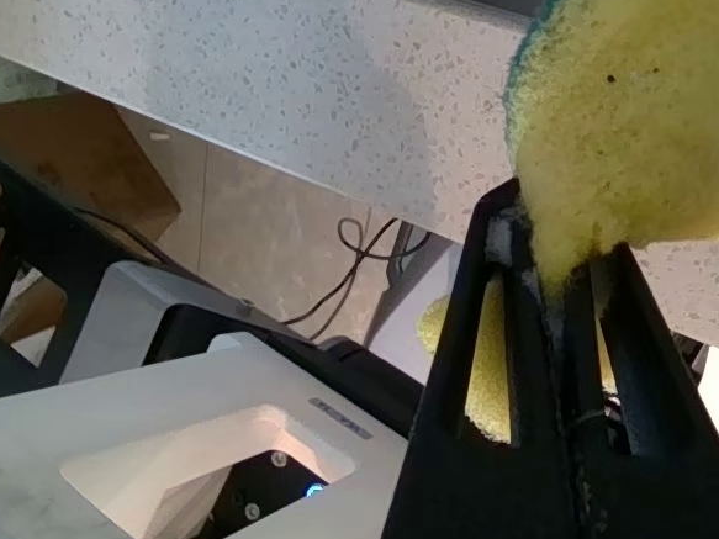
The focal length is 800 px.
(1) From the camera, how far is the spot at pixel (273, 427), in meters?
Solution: 0.433 meters
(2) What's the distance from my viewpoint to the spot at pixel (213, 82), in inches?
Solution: 16.4 inches
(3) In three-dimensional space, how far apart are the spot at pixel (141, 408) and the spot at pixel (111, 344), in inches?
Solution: 6.4 inches
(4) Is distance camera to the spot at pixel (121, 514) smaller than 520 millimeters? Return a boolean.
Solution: true
